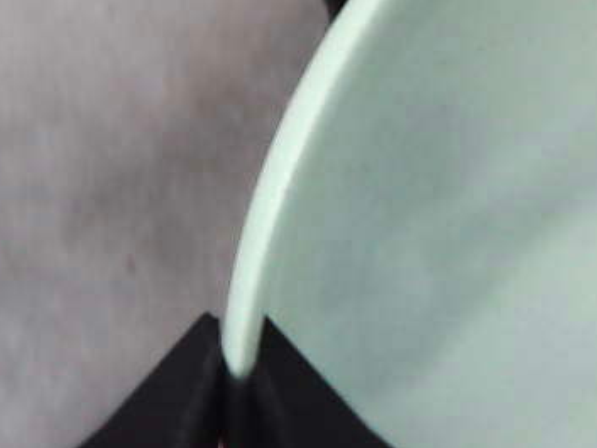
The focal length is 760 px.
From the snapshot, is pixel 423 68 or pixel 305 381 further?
pixel 423 68

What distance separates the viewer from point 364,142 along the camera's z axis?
0.400 ft

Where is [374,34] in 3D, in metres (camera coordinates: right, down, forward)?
(0.010, -0.026, 0.102)

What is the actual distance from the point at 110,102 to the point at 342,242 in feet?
1.278

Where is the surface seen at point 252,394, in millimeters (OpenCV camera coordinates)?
(-6, 23, 106)

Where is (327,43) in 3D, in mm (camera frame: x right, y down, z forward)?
(4, -25, 103)

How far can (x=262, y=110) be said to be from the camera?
0.461 metres

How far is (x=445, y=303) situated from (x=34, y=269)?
0.366m

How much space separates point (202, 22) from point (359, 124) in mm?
393

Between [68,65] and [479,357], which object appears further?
[68,65]

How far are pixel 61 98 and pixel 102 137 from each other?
0.149 feet

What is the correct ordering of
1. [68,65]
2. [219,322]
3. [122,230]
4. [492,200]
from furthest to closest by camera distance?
[68,65]
[122,230]
[492,200]
[219,322]

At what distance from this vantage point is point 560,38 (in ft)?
0.466

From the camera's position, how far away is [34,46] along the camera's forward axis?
1.674 feet

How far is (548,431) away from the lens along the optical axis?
0.185 metres

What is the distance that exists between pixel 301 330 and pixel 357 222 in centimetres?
2.0

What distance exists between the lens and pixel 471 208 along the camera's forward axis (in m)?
0.147

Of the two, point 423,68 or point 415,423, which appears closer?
point 423,68

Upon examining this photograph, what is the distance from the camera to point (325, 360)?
0.133 metres

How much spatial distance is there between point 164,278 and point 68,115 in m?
0.134

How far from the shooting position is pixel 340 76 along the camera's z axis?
3.98 inches

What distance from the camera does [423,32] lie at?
0.120m

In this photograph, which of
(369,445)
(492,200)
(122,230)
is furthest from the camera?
(122,230)
